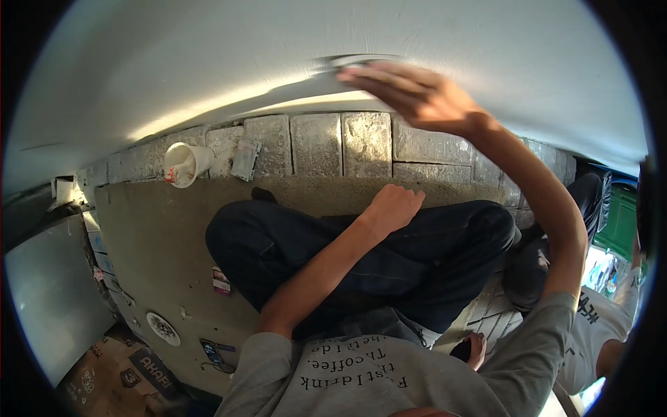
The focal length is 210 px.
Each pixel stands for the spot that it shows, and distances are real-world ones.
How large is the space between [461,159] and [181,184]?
24.55 inches

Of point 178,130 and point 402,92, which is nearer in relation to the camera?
point 402,92

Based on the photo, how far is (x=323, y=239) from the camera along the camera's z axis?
366mm

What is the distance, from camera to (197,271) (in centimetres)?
53.6

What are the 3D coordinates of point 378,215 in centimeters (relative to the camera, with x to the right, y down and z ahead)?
(8.0, 0.9, 33.4)

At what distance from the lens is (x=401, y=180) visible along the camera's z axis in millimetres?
451

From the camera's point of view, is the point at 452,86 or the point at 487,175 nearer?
the point at 452,86

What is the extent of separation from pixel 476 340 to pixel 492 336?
257mm

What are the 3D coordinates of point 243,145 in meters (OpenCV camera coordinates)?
(-0.182, -0.138, 0.419)

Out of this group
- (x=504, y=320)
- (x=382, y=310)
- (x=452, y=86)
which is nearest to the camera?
(x=452, y=86)

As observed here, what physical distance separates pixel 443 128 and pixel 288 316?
350mm

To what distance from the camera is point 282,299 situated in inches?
12.70

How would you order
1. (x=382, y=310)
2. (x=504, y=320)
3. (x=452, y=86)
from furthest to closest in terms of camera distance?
(x=504, y=320)
(x=382, y=310)
(x=452, y=86)

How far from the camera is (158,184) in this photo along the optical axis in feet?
1.531

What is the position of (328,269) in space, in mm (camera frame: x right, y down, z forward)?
(1, 92, 324)

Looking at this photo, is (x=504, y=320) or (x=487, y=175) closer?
(x=487, y=175)

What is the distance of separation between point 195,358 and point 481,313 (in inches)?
48.70

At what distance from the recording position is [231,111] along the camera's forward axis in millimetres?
394

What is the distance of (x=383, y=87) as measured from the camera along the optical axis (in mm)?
207

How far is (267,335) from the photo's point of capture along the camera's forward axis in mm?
272

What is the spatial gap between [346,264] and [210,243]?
0.215m

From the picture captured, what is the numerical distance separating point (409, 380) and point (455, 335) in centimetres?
56.9

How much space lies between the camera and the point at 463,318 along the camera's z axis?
1.842 ft
